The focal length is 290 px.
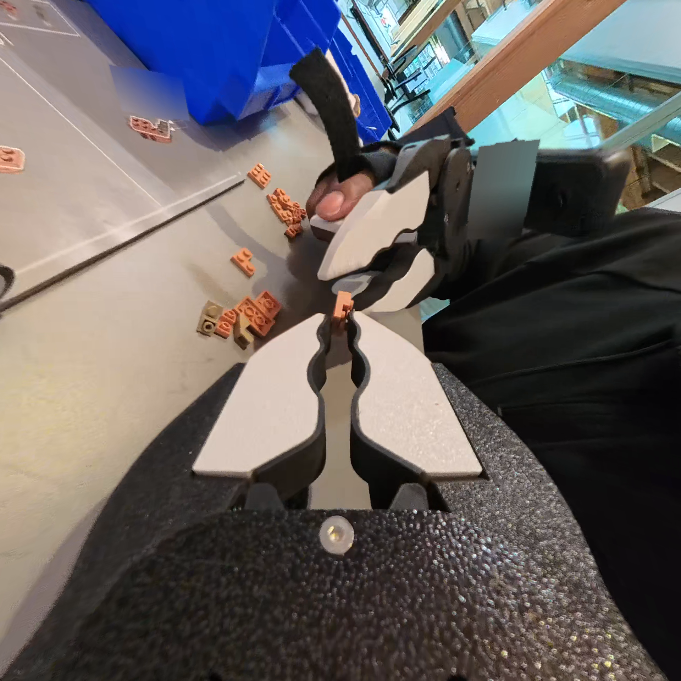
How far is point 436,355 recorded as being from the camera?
1.160ft

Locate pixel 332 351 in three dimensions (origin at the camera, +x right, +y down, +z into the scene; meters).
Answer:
(-0.006, 0.009, 0.223)

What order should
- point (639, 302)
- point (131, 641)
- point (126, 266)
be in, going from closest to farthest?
point (131, 641) → point (126, 266) → point (639, 302)

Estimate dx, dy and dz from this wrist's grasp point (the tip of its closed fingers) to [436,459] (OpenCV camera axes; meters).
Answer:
(0.023, 0.038, -0.077)

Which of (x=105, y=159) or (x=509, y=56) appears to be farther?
(x=509, y=56)

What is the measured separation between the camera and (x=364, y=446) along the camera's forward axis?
0.226 ft

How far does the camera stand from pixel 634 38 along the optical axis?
8.385 ft

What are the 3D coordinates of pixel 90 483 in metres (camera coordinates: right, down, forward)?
(-0.084, 0.048, 0.096)

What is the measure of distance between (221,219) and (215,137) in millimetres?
86

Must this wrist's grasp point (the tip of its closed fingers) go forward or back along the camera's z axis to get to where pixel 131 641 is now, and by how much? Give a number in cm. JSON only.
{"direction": "back", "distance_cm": 10.4}

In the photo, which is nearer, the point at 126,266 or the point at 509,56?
the point at 126,266

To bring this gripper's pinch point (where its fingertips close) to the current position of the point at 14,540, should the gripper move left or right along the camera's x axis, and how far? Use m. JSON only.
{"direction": "left", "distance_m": 0.091}

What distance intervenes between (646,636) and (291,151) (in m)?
0.459

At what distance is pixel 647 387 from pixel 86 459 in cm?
33.1

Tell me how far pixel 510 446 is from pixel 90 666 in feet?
0.266

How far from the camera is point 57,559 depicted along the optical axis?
8.5cm

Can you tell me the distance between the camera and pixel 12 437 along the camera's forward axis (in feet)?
0.288

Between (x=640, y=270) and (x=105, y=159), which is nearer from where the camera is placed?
(x=105, y=159)

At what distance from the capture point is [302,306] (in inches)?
8.58

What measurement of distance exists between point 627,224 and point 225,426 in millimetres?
439

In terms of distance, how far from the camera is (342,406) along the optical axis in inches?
8.09

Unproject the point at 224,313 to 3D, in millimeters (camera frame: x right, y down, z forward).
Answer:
(-66, -15, 163)

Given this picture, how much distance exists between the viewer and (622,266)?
278 millimetres

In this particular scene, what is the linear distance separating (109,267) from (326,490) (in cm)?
15.7

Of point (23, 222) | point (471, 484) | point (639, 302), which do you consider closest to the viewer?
point (471, 484)

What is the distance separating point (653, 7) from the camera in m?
2.495

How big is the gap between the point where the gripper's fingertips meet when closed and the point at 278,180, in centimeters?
19.6
